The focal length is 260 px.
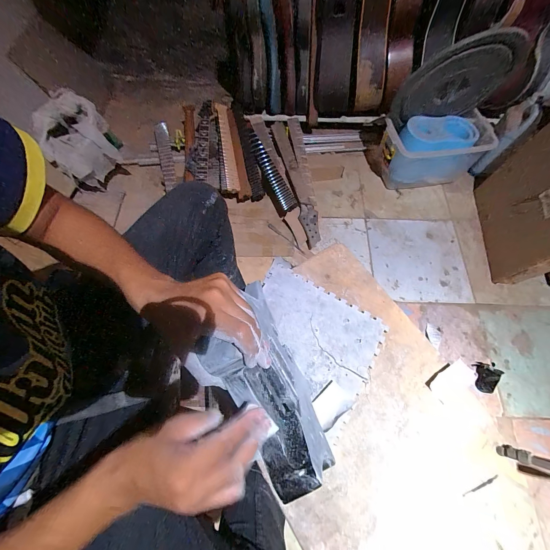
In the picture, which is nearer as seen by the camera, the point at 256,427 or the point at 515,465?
the point at 256,427

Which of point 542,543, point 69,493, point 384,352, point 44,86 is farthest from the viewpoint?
point 44,86

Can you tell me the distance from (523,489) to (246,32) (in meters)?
1.982

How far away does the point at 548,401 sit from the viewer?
2.945ft

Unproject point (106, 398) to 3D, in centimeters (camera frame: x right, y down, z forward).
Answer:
(-24.8, 18.2, 38.0)

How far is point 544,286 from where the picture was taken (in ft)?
3.325

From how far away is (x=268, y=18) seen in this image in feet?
3.299

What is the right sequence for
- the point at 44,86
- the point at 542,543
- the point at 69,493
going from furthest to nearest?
the point at 44,86, the point at 542,543, the point at 69,493

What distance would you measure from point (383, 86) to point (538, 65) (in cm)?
64.4

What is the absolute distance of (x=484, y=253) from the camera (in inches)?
42.62

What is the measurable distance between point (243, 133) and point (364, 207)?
66.7 centimetres

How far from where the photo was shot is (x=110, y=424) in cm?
37.9

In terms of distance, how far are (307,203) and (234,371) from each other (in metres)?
0.940

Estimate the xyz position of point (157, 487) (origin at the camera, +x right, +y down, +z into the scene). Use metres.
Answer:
(-0.102, 0.184, 0.224)

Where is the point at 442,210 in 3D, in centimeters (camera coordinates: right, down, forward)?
(75.5, -29.2, 116.2)

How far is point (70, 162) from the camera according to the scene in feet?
3.348

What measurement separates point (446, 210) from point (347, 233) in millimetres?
458

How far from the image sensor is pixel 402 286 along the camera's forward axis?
3.444 feet

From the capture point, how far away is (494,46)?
822 millimetres

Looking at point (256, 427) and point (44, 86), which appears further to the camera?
point (44, 86)

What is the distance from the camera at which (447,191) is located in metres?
1.174

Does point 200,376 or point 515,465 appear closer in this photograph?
point 200,376

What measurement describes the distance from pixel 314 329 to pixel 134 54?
1756mm
